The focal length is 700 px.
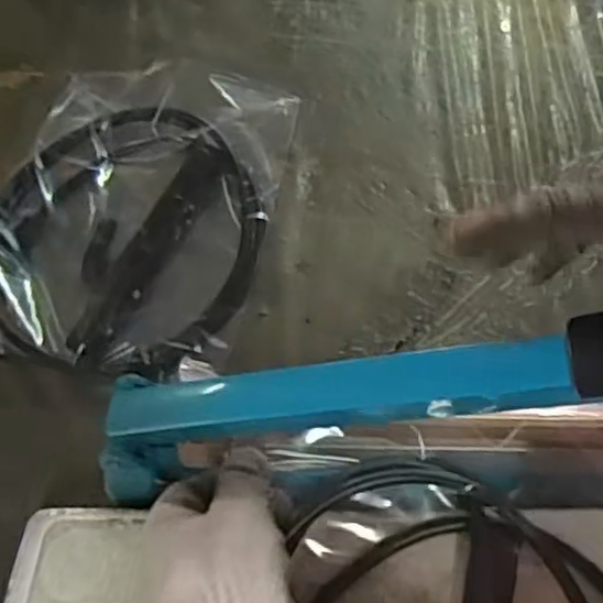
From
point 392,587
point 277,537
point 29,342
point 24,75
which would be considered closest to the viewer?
point 277,537

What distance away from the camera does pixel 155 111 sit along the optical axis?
2.150 feet

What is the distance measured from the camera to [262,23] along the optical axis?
72.1 cm

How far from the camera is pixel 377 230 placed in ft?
1.951

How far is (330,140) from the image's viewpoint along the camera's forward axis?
2.099 ft

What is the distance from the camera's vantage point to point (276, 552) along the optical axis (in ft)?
1.134

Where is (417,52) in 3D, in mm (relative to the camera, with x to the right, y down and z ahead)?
(117, -253, 679)

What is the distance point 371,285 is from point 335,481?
0.618 feet

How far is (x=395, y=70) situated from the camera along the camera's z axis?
0.675 metres

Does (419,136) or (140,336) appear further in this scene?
(419,136)

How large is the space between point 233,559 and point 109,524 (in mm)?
142

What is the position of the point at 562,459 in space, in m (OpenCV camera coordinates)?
(0.159, 0.096, 0.416)

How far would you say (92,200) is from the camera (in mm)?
628

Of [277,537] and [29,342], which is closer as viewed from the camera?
[277,537]

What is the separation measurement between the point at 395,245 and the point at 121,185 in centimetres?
24.6

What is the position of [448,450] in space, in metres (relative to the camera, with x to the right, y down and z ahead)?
(0.091, 0.090, 0.428)

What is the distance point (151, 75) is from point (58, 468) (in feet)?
1.130

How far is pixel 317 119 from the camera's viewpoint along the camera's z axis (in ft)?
2.135

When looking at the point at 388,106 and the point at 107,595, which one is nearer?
the point at 107,595

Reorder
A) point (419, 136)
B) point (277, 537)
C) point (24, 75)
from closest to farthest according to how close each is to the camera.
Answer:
point (277, 537)
point (419, 136)
point (24, 75)

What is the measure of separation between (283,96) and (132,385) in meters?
0.321

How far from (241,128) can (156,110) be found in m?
0.083

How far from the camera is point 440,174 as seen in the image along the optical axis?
60.5 centimetres
